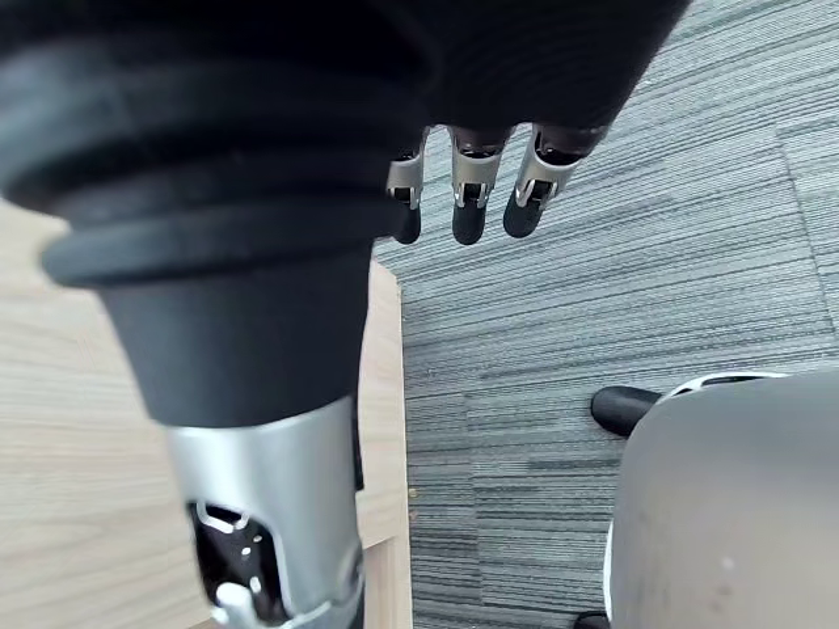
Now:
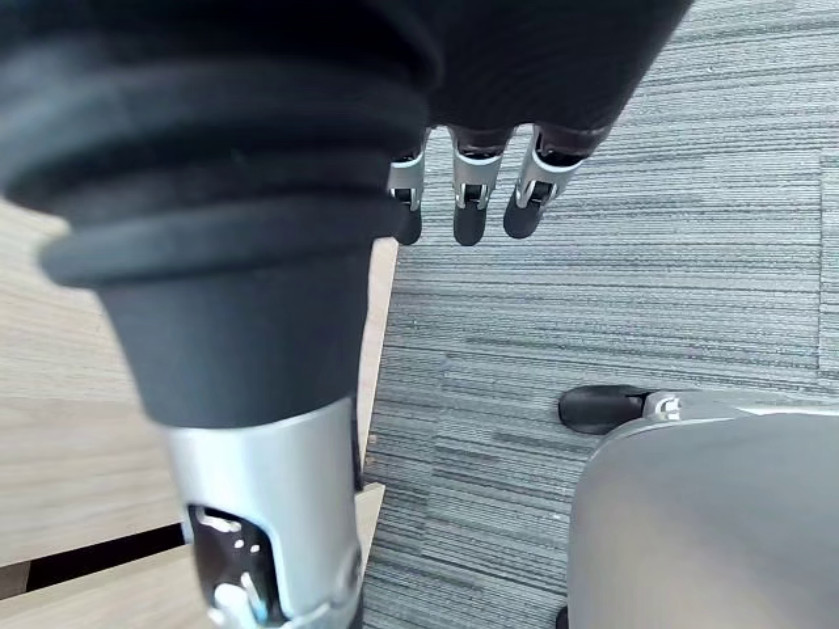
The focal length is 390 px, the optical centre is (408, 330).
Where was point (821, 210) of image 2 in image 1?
[791, 179]
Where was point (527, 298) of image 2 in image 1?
[529, 325]
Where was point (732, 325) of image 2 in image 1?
[735, 308]
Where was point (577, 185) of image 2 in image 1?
[551, 212]
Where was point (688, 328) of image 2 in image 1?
[692, 320]
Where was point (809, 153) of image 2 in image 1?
[765, 130]
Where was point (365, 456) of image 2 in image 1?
[408, 510]
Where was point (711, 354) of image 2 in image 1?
[721, 340]
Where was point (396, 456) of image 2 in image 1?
[438, 505]
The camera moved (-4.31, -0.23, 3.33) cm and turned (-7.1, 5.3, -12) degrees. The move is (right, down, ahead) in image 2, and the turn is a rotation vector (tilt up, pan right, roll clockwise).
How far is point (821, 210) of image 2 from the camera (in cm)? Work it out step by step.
In image 1: (791, 179)
Lens distortion: too large to triangulate
Depth by eye ≈ 48.8 cm
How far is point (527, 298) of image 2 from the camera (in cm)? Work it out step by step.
In image 1: (529, 325)
Lens distortion: small
Corrected for the turn = (529, 325) rotated by (7.1, -5.3, 12) degrees = (495, 299)
Parallax in x = 495 − 527 = -32 px
Pixels from centre = 495 − 408 = 87 px
Depth = (focal length × move right − pixels from centre × move ahead) ÷ parallax = (390 × (-4.31) − 87 × 3.33) ÷ (-32) = (-1680.9 − 289.71) ÷ (-32) = -1970.61 ÷ (-32) = 61.6 cm
